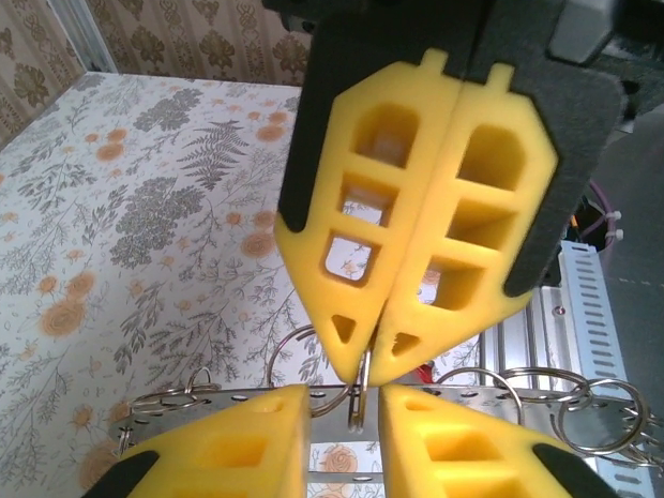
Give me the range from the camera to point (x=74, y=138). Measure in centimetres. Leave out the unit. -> 64.8
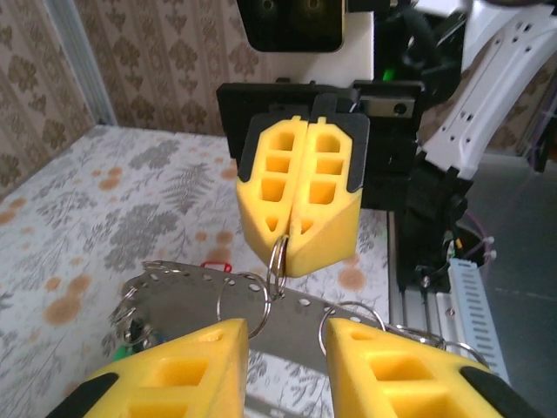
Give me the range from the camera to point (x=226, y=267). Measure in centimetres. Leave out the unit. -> 50.5
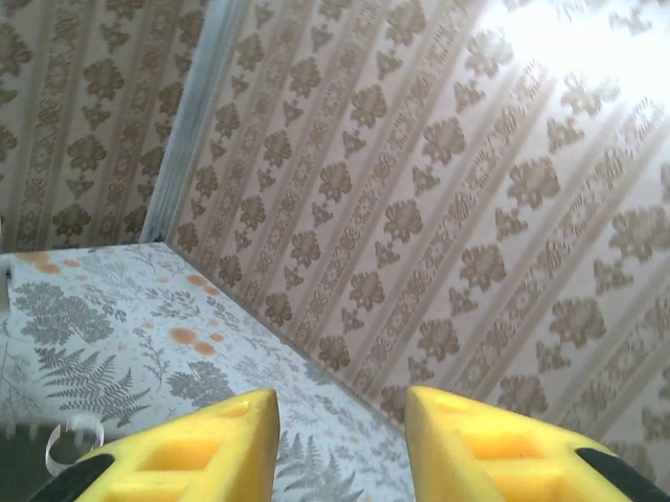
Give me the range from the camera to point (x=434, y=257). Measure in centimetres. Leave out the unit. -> 63.6
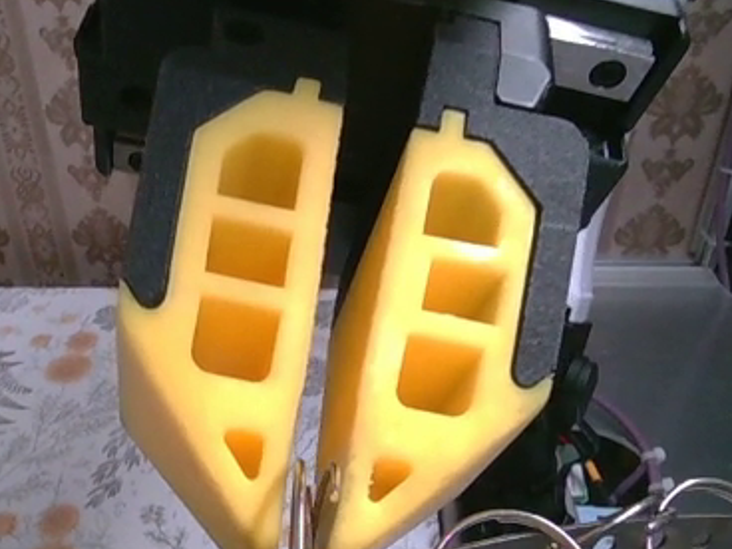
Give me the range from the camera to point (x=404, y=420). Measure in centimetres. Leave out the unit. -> 10.1
